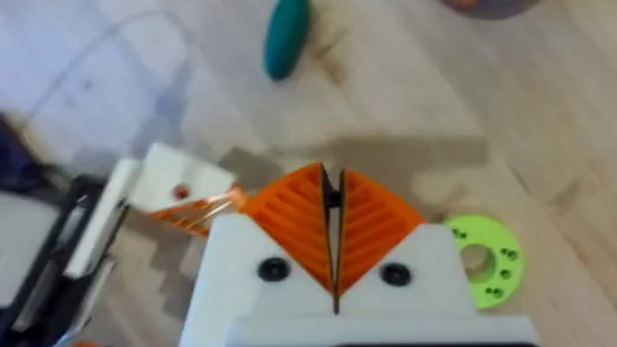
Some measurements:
**Depth reading at pixel (x=534, y=200)? Round it.**
42 cm.

**Depth to pixel (x=143, y=280), please. Round it.**
44 cm.

**Pick the farther one: pixel (x=31, y=296) or pixel (x=475, y=291).**
Pixel (x=475, y=291).

